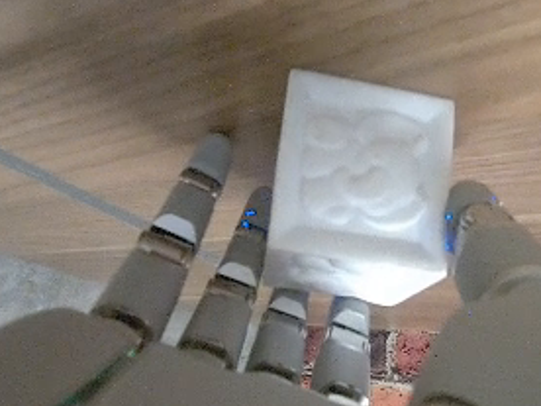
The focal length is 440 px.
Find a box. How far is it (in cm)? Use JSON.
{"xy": [359, 183], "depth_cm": 11.8}
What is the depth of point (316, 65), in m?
0.125
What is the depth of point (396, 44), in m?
0.119
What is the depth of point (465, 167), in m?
0.175
